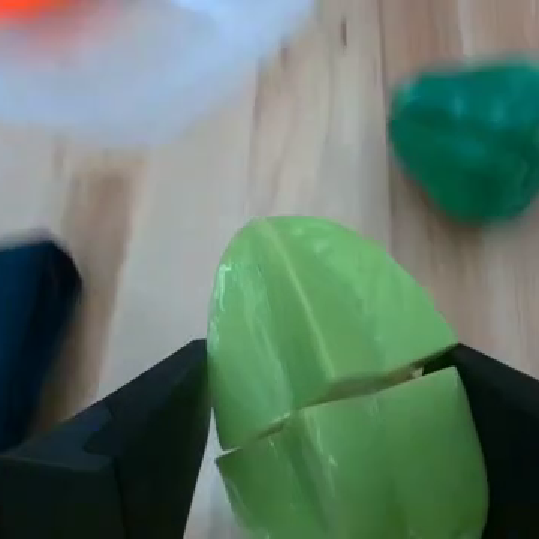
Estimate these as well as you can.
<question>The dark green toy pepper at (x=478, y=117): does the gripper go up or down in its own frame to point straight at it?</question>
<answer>up</answer>
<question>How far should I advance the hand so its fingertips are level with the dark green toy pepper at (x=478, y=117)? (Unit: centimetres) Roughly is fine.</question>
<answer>~5 centimetres</answer>
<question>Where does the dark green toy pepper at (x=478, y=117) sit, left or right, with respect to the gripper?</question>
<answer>right</answer>
